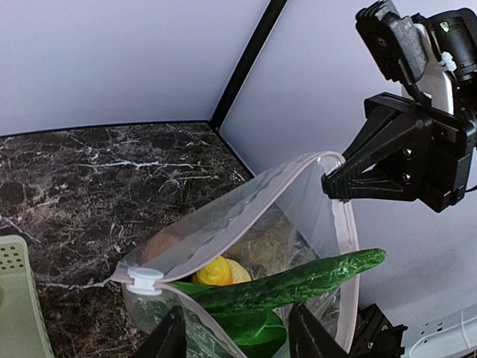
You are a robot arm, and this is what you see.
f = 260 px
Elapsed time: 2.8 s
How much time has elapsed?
2.8 seconds have elapsed.

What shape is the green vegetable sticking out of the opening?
It is long and roughly cylindrical.

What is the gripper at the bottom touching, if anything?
It appears to be at the lower edge of the clear plastic bag.

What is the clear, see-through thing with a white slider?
A zip-top plastic bag.

How far left/right must the TCP travel to sit in line with the dark green cucumber at 298,282, in centimeters? Answer in a sentence.
The horizontal offset in the image from the tool tip to the dark green cucumber at 298,282 is 4.5 centimetres to the right.

